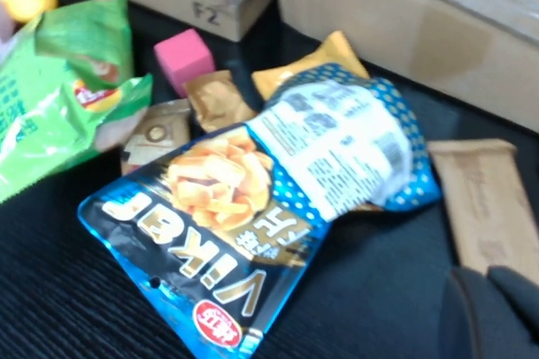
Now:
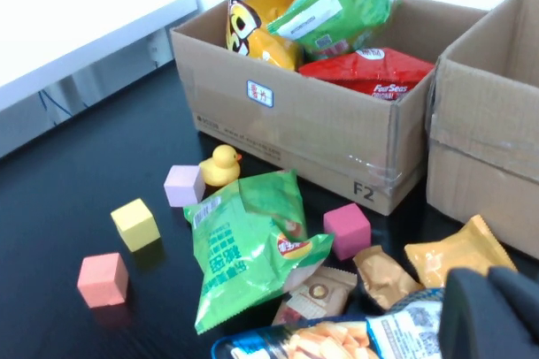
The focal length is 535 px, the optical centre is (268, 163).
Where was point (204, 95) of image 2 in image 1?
out of view
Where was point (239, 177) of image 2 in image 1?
[54, 7]
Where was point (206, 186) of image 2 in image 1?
[14, 21]
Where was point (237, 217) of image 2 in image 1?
[24, 62]
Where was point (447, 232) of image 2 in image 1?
[305, 54]
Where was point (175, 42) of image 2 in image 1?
out of view
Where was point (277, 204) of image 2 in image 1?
[89, 42]
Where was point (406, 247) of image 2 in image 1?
[253, 75]
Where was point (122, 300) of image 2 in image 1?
out of view
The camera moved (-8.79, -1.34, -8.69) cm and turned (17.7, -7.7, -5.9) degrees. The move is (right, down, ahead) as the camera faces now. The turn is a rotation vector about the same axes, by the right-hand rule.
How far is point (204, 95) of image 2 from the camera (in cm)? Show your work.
Same point in image 1: out of view, so can't triangulate
Depth ≈ 66.7 cm
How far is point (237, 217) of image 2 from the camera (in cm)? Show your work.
Same point in image 1: (24, 62)
Lens distortion: small
Corrected for the turn = (24, 62) rotated by (-17.7, 7.7, 5.9) degrees = (112, 210)
Shift in x = 112 - 237 = -125 px
Pixels from centre = 112 - 268 = -156 px
Depth = (focal length · move right - pixels from centre · move ahead) / shift = (535 · (-8.79) - (-156) · (-8.69)) / (-125) = (-4702.65 - 1355.64) / (-125) = -6058.29 / (-125) = 48.5 cm
